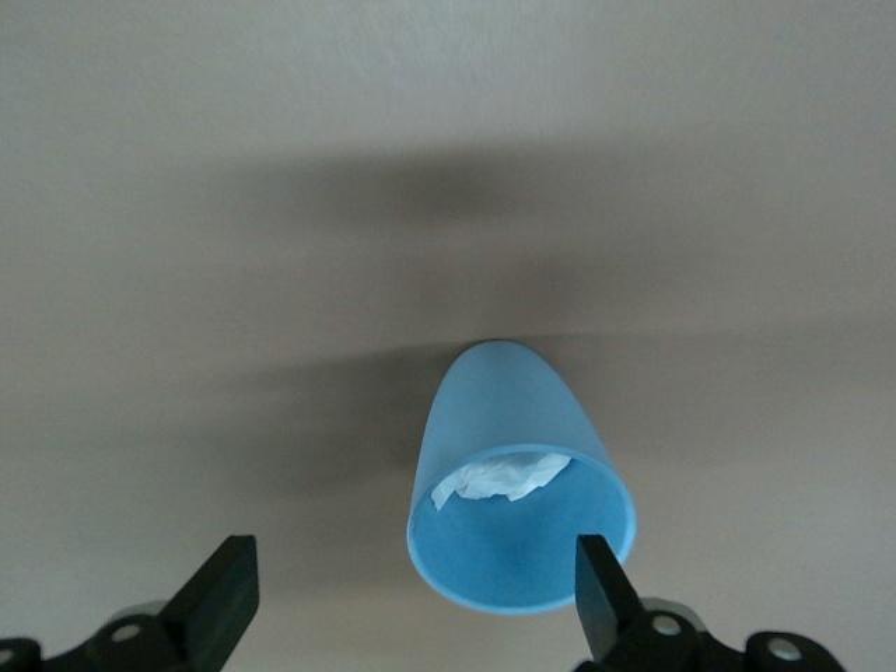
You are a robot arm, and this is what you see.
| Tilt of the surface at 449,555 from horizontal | 89° |
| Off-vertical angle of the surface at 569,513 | 10° |
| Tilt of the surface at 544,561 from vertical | 3° |
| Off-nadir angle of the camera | 24° |
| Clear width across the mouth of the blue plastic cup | 75 mm |
